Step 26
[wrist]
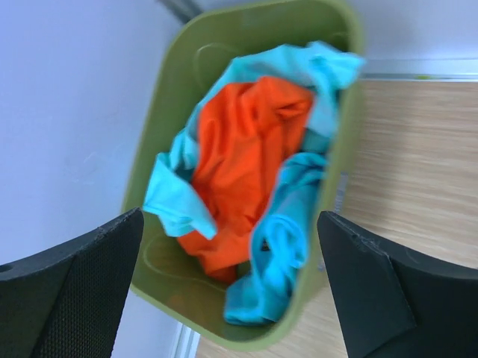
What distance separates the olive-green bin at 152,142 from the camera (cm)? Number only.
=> 41
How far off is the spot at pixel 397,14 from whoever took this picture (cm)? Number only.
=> 34
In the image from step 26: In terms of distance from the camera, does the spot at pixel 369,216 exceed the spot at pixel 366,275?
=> Yes
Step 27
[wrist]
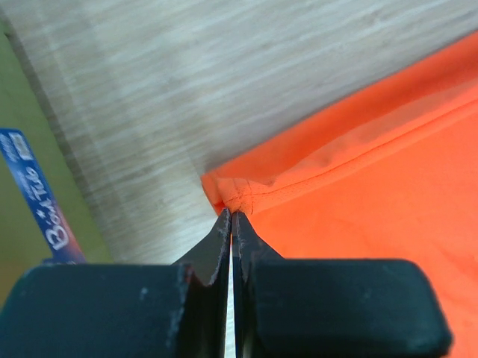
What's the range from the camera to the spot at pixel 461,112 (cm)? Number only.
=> 28
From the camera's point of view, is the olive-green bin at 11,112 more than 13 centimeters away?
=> Yes
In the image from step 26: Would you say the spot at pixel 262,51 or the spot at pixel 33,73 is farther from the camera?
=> spot at pixel 262,51
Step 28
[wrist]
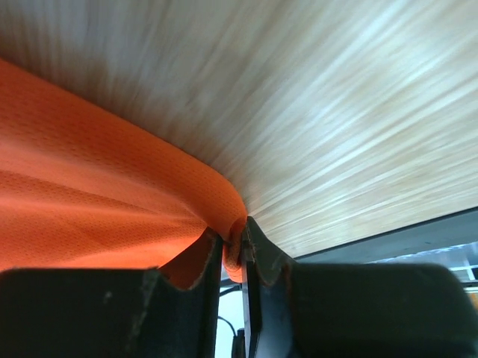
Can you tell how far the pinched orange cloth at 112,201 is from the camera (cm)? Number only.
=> 12
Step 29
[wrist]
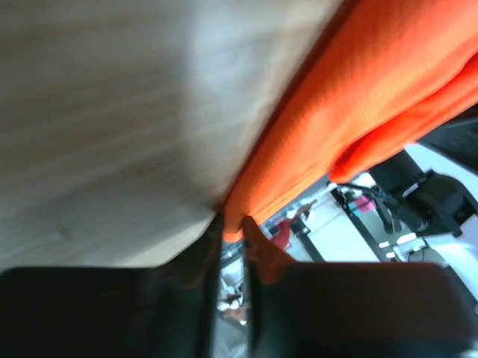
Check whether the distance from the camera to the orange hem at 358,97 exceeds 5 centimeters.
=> Yes
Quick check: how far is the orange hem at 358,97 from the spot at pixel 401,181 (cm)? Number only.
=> 40
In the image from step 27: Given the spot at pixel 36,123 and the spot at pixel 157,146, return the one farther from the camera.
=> spot at pixel 157,146
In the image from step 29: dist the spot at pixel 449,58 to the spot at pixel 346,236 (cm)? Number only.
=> 379
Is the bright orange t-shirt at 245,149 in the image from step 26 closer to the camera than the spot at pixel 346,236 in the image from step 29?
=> Yes
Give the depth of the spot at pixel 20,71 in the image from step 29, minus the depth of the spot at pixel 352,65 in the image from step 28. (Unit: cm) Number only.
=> -3
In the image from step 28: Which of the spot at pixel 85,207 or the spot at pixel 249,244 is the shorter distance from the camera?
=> spot at pixel 249,244
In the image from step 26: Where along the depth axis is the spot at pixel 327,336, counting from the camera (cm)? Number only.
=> 40
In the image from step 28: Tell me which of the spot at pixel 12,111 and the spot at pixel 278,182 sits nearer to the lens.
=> spot at pixel 12,111
